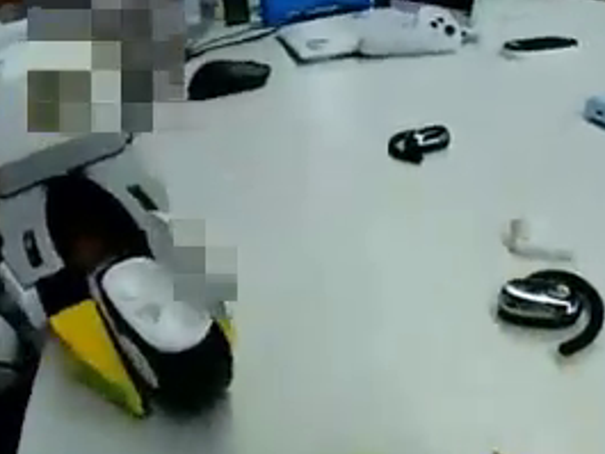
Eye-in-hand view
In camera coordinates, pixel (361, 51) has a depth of 23.1 in.
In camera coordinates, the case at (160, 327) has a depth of 6.0 in.
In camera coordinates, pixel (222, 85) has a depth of 20.9 in.
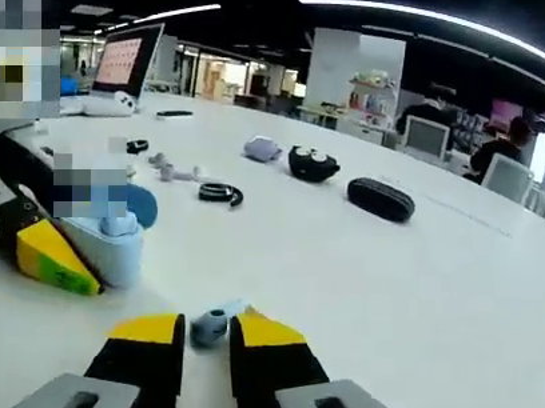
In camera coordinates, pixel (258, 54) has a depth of 205.4 in.
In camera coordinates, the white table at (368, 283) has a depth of 7.4 in.
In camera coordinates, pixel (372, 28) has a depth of 163.5 in.
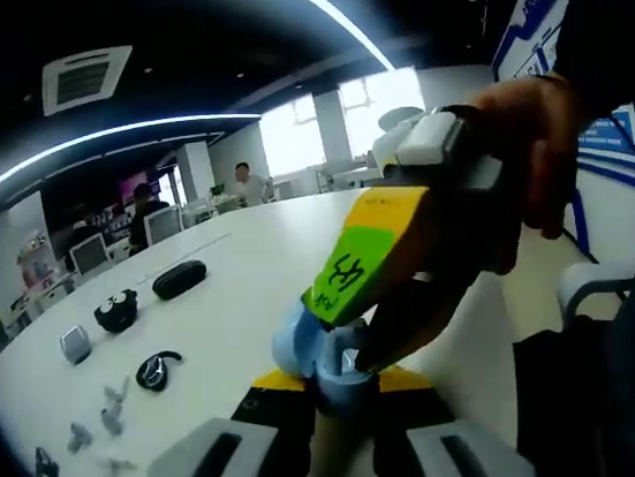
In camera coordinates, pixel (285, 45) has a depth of 104.0 in.
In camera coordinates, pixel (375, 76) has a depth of 150.6 in.
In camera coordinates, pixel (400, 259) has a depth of 2.5 in.
